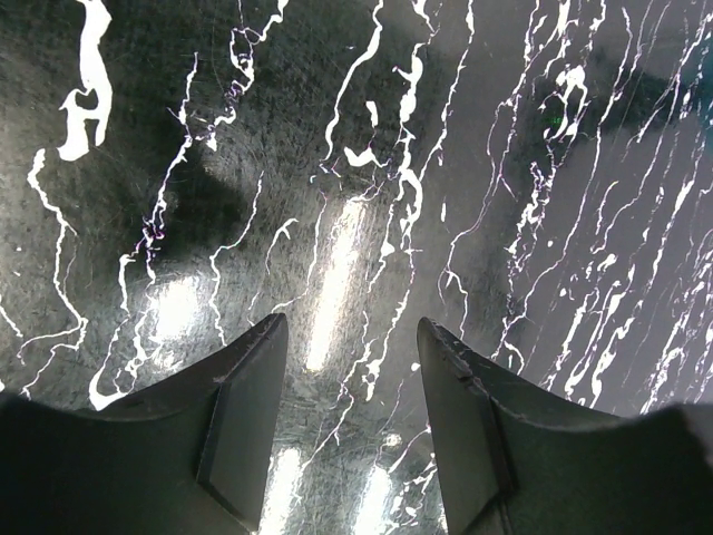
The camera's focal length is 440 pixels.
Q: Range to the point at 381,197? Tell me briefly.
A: About 21.4 cm from the camera.
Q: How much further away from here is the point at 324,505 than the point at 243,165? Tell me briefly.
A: By about 9.0 cm.
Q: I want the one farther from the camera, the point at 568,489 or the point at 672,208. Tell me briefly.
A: The point at 672,208 is further away.
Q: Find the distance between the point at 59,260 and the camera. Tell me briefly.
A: The point at 59,260 sits about 15.4 cm away.
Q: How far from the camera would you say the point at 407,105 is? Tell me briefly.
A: Around 20.5 cm.
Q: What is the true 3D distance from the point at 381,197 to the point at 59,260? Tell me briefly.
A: I'd say 13.7 cm.
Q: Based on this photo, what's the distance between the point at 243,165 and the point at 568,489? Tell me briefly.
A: Just about 15.9 cm.
